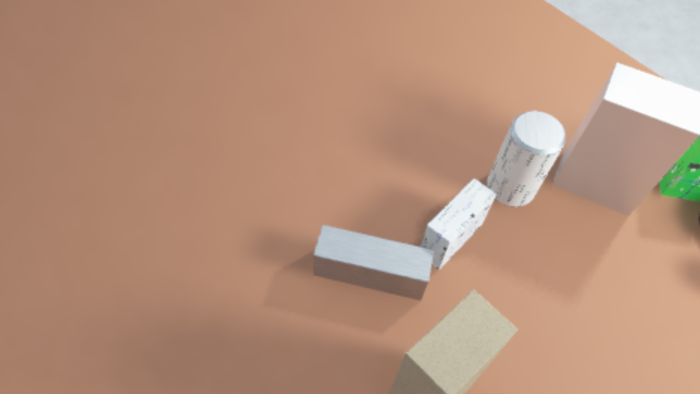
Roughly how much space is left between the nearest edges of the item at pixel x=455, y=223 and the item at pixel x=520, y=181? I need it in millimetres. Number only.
42
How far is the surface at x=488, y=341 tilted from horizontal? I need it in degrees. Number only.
0
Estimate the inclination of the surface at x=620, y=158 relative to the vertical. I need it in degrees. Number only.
0
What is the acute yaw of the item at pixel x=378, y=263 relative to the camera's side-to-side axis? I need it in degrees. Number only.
13
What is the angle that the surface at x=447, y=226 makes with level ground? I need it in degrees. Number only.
1
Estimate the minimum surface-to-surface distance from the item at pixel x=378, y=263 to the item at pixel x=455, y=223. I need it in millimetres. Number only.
11
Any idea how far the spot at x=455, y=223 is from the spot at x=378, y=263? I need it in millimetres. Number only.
103
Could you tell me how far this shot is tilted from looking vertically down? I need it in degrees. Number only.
33
